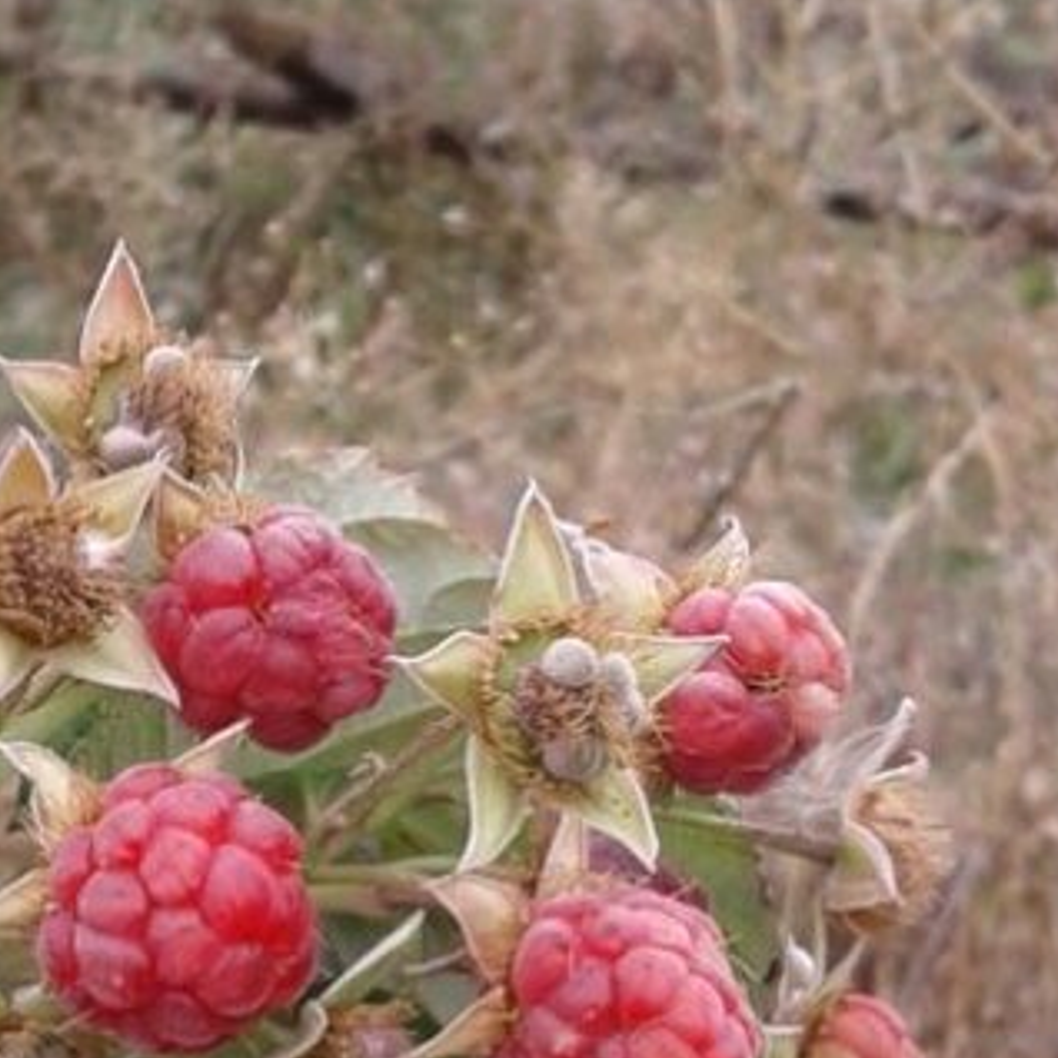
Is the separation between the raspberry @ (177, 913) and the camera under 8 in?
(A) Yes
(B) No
(B) No
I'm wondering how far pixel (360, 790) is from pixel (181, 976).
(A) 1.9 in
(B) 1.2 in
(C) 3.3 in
(B) 1.2 in
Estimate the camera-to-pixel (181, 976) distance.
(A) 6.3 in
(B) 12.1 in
(B) 12.1 in
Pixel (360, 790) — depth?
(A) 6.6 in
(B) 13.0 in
(B) 13.0 in
